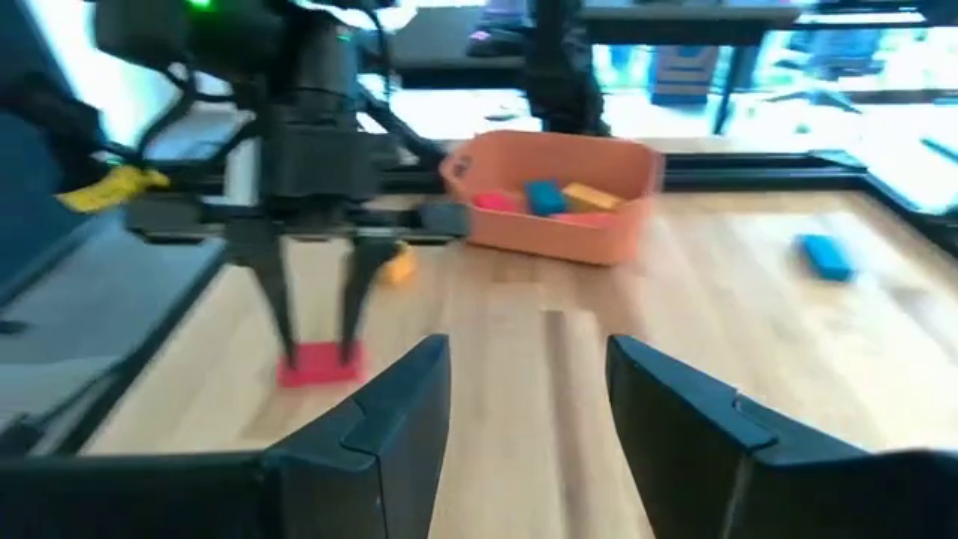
Treating the picture as a map oriented with north at the top, which is further south: the red block seen at (318, 372) or the yellow cube seen at (587, 199)?
Answer:
the red block
If the gripper must avoid moving toward the red block seen at (318, 372), should it shift left or right in the camera image?
Answer:
right
If the gripper moved sideways into the yellow cube seen at (587, 199), which side of the gripper, left or right, would trail behind the contact, as the camera sees it?
Answer:
left
With the camera looking straight north, which compass direction, east or west, leads from the red block seen at (318, 372) toward the yellow cube seen at (587, 199)?
Answer:
east
